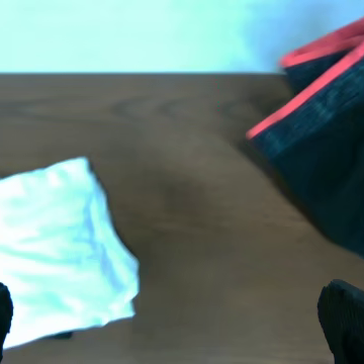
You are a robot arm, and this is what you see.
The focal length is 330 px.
camera-to-folded white garment seen at (x=43, y=248) distance (centimeters)	39.8
the waistband seen at (x=338, y=91) distance from fingertips (centimeters)	28.5
